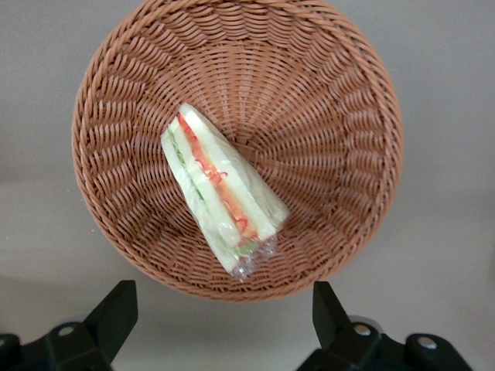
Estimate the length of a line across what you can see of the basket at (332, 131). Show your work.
Actual size ≈ 29.0 cm
Edges: (73, 151), (402, 151)
Apparent size = 402 − 73 = 329 px
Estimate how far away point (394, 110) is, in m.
0.248
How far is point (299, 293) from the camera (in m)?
0.377
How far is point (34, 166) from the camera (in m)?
0.324
